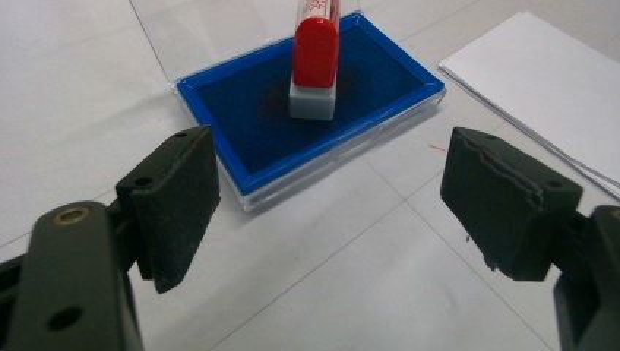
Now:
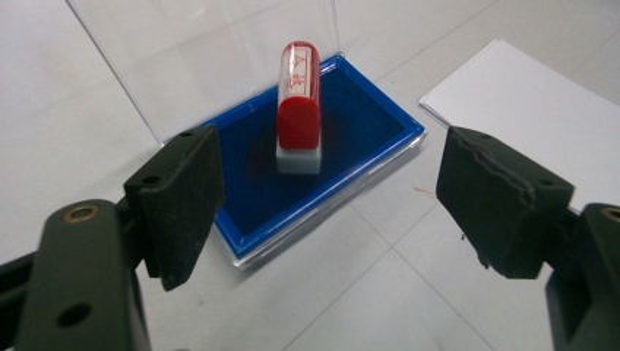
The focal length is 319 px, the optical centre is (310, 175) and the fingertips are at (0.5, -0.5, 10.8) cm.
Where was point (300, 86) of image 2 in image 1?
[320, 9]
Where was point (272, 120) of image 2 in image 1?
[286, 65]
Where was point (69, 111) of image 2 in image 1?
[81, 54]
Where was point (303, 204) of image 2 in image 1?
[314, 147]
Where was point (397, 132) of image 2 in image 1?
[415, 87]
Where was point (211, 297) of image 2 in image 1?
[212, 236]
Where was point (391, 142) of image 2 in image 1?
[408, 96]
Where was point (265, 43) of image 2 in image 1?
out of view
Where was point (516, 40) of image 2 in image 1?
[543, 13]
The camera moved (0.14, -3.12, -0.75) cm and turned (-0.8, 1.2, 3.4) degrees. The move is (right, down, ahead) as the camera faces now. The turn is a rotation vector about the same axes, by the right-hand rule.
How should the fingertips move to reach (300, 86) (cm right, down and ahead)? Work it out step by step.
In image 1: (320, 9)
Lens distortion: small
Without the rotation = (320, 9) rotated by (0.8, -1.2, -3.4) degrees = (303, 3)
Disparity in y = 3 - 86 = -83 px
Pixels from centre = 3 - 175 = -172 px
Depth = (focal length * move down - pixels from centre * move ahead) / disparity = (319 * (-3.12) - (-172) * (-0.75)) / (-83) = (-995.28 - 129) / (-83) = -1124.28 / (-83) = 13.5 cm
Right of the camera = (x - centre x) * depth / focal length = (300 - 310) * 13.5 / 319 = -0.4 cm
Down from the camera = (y - centre y) * depth / focal length = (86 - 175) * 13.5 / 319 = -3.8 cm
From the fingertips = (right, down, depth) - fingertips = (-0.4, -3.8, 13.5) - (0.5, -0.5, 10.8) = (-0.9, -3.3, 2.7) cm
Would the fingertips close on that exact spot? no
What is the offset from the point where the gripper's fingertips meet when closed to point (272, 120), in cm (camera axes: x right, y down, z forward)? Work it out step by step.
In image 1: (286, 65)
Lens distortion: small
Without the rotation = (286, 65) rotated by (0.8, -1.2, -3.4) degrees = (272, 62)
Disparity in y = 62 - 120 = -58 px
Pixels from centre = 62 - 175 = -113 px
Depth = (focal length * move down - pixels from centre * move ahead) / disparity = (319 * (-3.12) - (-113) * (-0.75)) / (-58) = (-995.28 - 84.75) / (-58) = -1080.03 / (-58) = 18.6 cm
Right of the camera = (x - centre x) * depth / focal length = (272 - 310) * 18.6 / 319 = -2.2 cm
Down from the camera = (y - centre y) * depth / focal length = (120 - 175) * 18.6 / 319 = -3.2 cm
From the fingertips = (right, down, depth) - fingertips = (-2.2, -3.2, 18.6) - (0.5, -0.5, 10.8) = (-2.7, -2.7, 7.8) cm
Would the fingertips close on that exact spot? no
